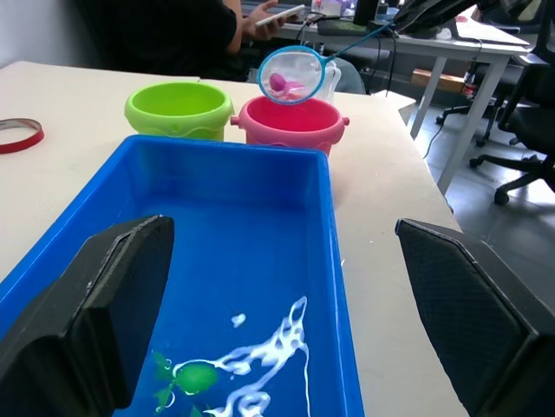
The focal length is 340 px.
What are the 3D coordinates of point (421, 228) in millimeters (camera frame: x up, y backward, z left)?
(-6, -89, -38)

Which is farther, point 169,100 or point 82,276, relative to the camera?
point 169,100

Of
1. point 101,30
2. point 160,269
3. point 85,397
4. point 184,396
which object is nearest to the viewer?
point 85,397

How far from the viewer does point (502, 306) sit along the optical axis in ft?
0.197

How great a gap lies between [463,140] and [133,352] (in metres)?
1.399

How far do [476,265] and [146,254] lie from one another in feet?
0.225

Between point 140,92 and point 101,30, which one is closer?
point 140,92

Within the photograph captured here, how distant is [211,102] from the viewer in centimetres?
43.9

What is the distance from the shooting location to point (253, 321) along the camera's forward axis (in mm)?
249

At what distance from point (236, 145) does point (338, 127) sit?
0.369ft

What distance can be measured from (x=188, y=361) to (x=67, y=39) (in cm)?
98.5

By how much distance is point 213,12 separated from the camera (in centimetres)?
91.7

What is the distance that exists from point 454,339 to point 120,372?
2.65 inches

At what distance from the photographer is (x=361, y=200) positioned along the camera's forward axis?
414 millimetres

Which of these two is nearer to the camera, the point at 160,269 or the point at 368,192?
the point at 160,269

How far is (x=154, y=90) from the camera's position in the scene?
435 mm

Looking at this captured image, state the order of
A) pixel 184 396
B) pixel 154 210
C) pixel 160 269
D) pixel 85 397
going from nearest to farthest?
pixel 85 397, pixel 160 269, pixel 184 396, pixel 154 210

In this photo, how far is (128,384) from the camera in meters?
0.066

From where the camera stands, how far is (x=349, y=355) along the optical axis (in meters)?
0.168

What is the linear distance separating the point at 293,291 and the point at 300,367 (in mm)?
64

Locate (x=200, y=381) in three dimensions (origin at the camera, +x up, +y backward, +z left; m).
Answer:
(-0.108, -0.209, 0.047)

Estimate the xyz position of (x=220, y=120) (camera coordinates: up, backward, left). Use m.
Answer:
(0.099, -0.391, 0.064)

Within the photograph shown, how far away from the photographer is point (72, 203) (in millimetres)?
251
